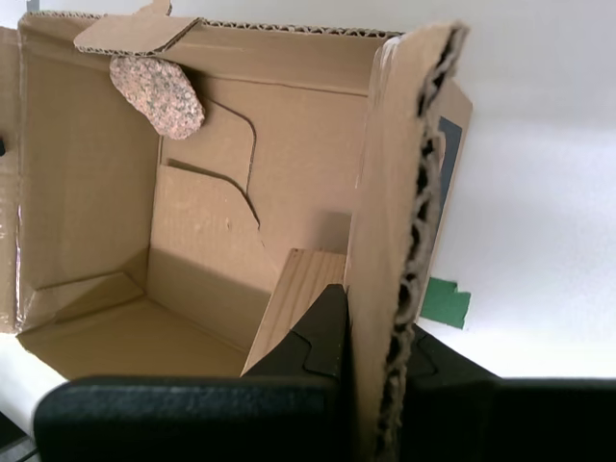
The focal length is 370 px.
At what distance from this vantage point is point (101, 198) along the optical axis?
0.893ft

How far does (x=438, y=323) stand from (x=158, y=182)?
0.24 meters

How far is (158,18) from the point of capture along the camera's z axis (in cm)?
14.6

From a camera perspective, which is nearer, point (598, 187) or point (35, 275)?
point (598, 187)

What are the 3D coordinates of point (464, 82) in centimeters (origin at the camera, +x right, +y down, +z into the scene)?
(7.8, -8.0, 19.4)

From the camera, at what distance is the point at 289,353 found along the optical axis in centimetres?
6.4

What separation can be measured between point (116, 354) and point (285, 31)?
0.777ft

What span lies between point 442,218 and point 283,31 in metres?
0.13

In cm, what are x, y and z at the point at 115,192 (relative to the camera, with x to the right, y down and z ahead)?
(-15.3, -3.2, 28.1)

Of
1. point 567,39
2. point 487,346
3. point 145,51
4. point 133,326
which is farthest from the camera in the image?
point 133,326

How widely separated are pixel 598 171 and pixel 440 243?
3.17 inches

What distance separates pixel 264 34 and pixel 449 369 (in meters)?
0.12

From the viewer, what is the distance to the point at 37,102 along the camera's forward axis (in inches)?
8.69

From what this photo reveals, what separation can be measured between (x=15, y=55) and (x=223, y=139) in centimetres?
12.4

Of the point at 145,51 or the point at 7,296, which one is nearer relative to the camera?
the point at 145,51

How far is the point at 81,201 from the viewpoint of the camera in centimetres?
26.0

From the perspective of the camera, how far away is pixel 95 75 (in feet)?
0.80

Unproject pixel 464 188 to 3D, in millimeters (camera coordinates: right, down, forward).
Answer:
(81, -25, 201)

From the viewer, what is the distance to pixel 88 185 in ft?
0.86

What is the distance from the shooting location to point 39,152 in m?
0.23

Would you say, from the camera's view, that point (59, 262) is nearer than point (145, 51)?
No

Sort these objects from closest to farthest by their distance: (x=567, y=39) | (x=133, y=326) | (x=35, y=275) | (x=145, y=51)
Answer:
(x=145, y=51) < (x=567, y=39) < (x=35, y=275) < (x=133, y=326)

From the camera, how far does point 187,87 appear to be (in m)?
0.25
